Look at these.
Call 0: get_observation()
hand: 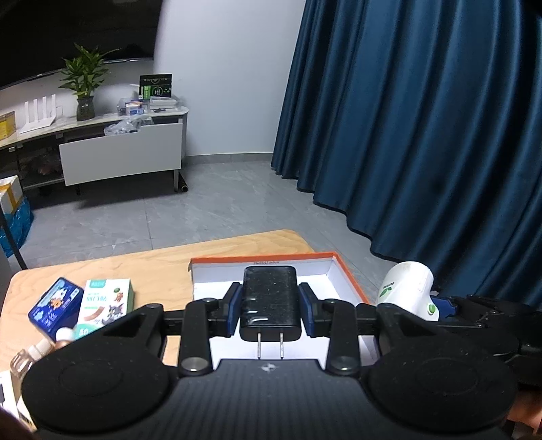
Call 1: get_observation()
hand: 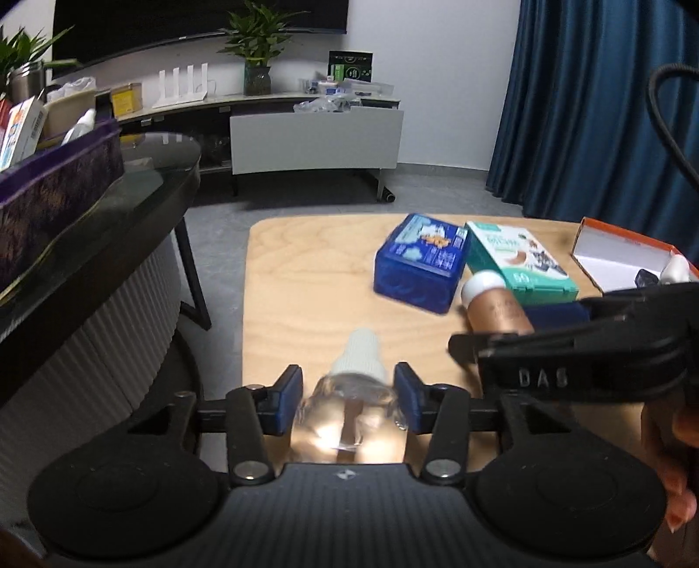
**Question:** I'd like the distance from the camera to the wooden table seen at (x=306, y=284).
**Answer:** 0.221 m

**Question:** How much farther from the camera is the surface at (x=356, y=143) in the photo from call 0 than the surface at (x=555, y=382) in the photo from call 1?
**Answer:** 1.026 m

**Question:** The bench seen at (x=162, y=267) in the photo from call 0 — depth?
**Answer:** 0.339 m

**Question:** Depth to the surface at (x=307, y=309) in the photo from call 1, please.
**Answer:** 0.201 m

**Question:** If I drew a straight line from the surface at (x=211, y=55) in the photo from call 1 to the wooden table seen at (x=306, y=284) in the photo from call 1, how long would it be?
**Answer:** 1.301 m

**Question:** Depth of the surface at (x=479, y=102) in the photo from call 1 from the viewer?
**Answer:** 1.330 m

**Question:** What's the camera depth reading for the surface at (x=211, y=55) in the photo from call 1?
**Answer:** 0.937 m

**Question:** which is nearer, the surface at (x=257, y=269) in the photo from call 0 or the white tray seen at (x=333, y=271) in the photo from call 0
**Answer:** The surface at (x=257, y=269) in the photo from call 0

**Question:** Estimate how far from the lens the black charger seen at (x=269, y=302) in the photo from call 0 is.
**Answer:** 0.125 m

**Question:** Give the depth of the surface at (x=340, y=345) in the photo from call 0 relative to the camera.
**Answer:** 0.066 m

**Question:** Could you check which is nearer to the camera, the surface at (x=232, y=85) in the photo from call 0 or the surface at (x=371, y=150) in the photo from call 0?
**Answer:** The surface at (x=371, y=150) in the photo from call 0

